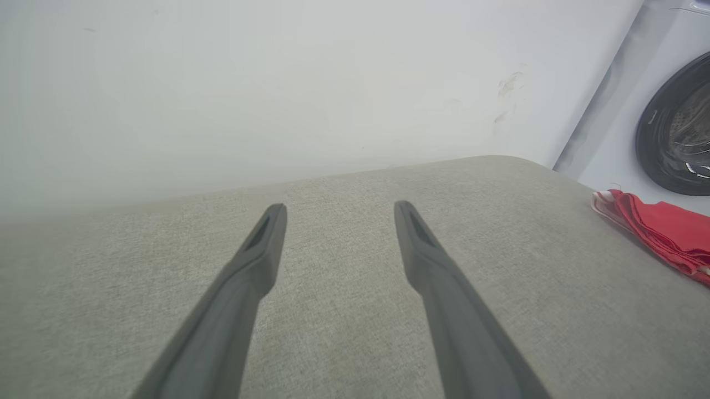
1. What distance separates the spot at (161,328) from the camera?
Roughly 17.0cm
2. How far back from the lens is the spot at (624,57)?
Roughly 81.4cm
3. Which of these is closer to the viewer: the spot at (595,43) or the spot at (130,39)?
The spot at (130,39)
4. Order the spot at (648,264) and the spot at (446,18) by distance to the camera: which is closest?
The spot at (648,264)
5. Given 60cm, is the spot at (72,102) nearer the camera than that? Write 1 for yes and 0 for no.
1
